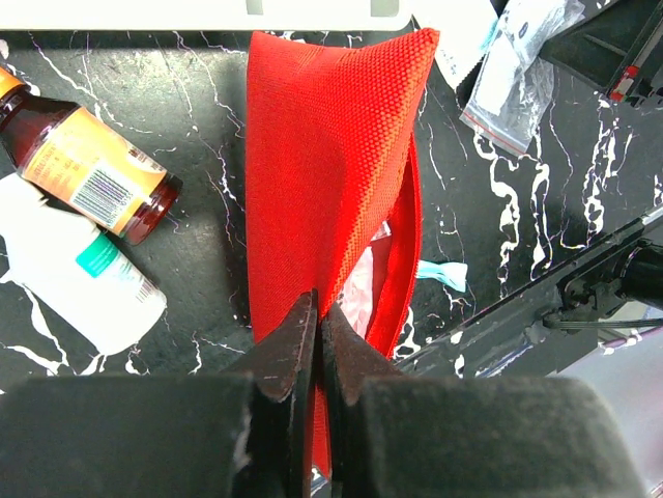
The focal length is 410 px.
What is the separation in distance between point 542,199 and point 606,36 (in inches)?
5.42

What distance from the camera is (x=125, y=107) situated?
0.222 meters

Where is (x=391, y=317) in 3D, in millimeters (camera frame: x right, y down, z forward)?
(32, 31, 192)

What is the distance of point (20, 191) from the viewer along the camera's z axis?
19.0cm

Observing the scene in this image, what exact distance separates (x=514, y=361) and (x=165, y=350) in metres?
0.339

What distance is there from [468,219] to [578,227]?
14.0 cm

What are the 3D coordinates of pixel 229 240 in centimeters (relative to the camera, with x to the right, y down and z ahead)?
(-6.2, -0.8, 26.6)

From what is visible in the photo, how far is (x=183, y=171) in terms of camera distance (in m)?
0.243

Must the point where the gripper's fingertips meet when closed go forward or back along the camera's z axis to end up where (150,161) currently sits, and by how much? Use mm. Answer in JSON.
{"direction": "forward", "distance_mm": 59}

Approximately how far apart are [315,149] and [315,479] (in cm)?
32.2

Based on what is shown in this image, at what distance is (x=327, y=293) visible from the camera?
13.1 cm

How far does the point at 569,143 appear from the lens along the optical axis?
1.170 feet

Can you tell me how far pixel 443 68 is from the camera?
0.943 ft

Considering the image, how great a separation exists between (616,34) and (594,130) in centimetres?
12.1

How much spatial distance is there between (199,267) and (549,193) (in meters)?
0.309

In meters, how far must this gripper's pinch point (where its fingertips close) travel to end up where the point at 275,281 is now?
0.037

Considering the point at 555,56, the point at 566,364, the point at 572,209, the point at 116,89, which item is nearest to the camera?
the point at 116,89

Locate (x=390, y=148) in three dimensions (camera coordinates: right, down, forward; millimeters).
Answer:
(19, -29, 114)

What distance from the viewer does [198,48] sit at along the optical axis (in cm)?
22.7

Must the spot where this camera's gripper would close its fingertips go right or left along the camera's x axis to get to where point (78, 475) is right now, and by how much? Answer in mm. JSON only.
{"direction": "left", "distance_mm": 16}

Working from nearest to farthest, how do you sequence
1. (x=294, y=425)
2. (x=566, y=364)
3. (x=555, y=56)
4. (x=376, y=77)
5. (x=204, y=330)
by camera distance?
(x=294, y=425)
(x=376, y=77)
(x=204, y=330)
(x=555, y=56)
(x=566, y=364)

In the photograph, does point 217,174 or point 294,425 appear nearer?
point 294,425

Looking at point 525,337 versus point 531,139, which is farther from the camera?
point 525,337

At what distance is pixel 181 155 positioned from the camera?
0.787ft

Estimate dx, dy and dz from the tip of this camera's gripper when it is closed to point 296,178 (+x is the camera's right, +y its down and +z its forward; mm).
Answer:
(-8, -46, 1)

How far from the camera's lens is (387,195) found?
0.410 feet

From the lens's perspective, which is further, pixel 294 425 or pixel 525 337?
pixel 525 337
